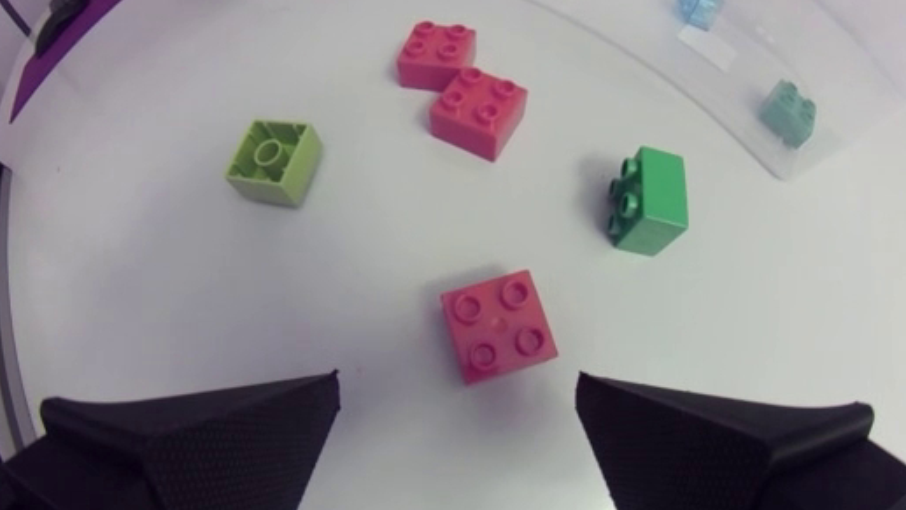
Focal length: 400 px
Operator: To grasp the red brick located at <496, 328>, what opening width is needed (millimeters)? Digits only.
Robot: 32
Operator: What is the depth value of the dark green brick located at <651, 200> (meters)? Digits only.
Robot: 0.13
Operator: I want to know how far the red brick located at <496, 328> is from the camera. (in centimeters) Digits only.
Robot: 13
